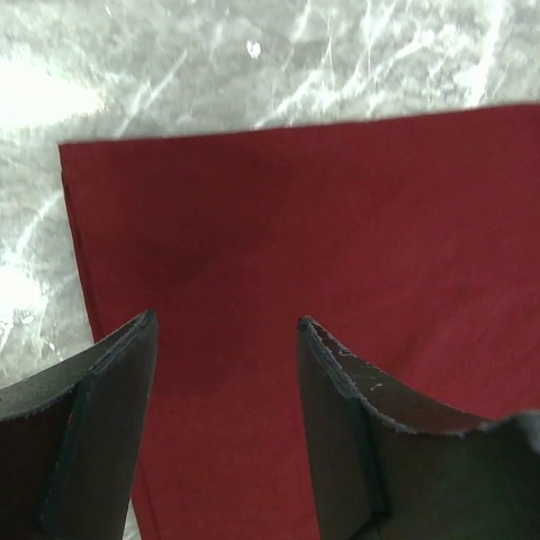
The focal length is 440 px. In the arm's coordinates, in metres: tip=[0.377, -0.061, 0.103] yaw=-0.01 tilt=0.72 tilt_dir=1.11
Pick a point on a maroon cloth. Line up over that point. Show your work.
Maroon cloth: at (441, 236)
Where the gripper would land: (173, 266)
Error right in the picture ≈ 0.175 m
Error up in the picture ≈ 0.008 m
Picture right, in the arm's axes = (cos(yaw), sin(yaw)) = (cos(-0.01), sin(-0.01)) = (1.000, -0.010)
Picture up, in the arm's axes = (-sin(yaw), cos(yaw)) = (0.010, 1.000)
Move = error right × picture right + error up × picture up = 0.175 × (1.000, -0.010) + 0.008 × (0.010, 1.000) = (0.175, 0.006) m
Target = tip + move = (0.377, -0.061) + (0.175, 0.006) = (0.552, -0.055) m
Distance to move = √(0.175² + 0.006²) = 0.175 m
Lined up already (within 0.02 m)? 0.175 ≥ 0.02, so no
